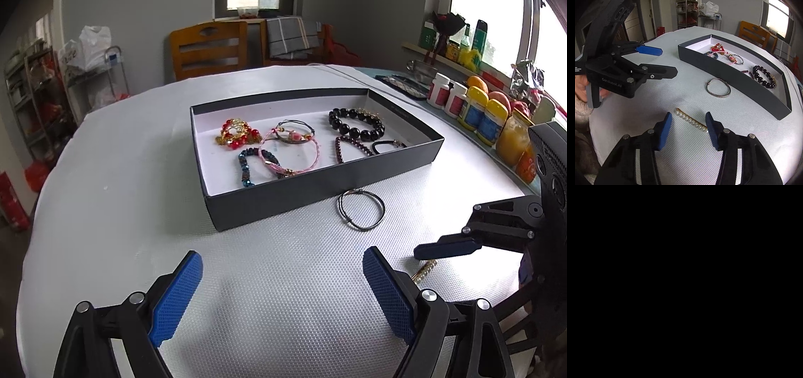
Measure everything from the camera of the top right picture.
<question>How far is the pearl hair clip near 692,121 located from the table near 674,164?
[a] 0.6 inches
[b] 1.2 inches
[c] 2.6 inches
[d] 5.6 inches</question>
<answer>[c] 2.6 inches</answer>
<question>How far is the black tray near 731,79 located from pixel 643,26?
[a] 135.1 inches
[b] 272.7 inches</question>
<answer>[a] 135.1 inches</answer>
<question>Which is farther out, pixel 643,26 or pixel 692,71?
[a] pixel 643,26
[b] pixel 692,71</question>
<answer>[a] pixel 643,26</answer>
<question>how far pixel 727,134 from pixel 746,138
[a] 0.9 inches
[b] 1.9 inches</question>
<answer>[a] 0.9 inches</answer>
